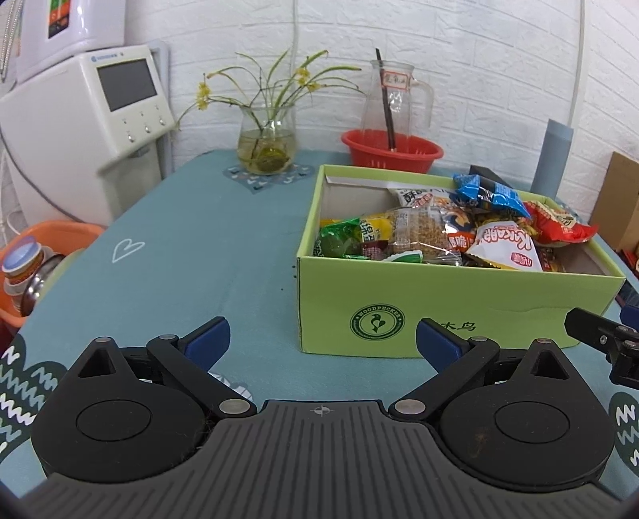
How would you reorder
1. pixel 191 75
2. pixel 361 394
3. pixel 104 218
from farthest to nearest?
pixel 191 75 > pixel 104 218 > pixel 361 394

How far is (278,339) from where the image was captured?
0.227 meters

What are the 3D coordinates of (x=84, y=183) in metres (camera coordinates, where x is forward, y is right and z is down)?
(0.433, -0.477, -0.132)

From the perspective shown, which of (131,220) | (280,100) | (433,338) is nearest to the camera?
(433,338)

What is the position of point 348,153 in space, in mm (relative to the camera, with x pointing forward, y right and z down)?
(620, 49, -208)

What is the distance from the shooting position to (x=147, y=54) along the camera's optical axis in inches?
18.13

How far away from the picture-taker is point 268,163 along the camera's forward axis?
491 mm

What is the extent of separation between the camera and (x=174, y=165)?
656 mm

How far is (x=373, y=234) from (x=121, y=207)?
543mm

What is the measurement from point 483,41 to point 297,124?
1.490ft

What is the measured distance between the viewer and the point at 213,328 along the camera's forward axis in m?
0.116

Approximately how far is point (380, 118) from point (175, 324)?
47.2 cm

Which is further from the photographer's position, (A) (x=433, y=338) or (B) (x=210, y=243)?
(B) (x=210, y=243)

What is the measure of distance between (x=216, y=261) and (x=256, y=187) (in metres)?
0.192

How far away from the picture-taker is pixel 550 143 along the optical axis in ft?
1.381

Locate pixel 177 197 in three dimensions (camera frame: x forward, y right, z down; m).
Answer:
(0.424, -0.233, -0.083)

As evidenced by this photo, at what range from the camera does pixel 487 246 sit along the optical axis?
202 millimetres

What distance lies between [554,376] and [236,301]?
0.807ft

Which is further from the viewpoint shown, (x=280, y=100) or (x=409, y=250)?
(x=280, y=100)

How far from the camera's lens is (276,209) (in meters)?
0.402

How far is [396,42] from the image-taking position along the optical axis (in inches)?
18.85

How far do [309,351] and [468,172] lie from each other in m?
0.569

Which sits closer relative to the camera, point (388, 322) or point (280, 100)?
point (388, 322)
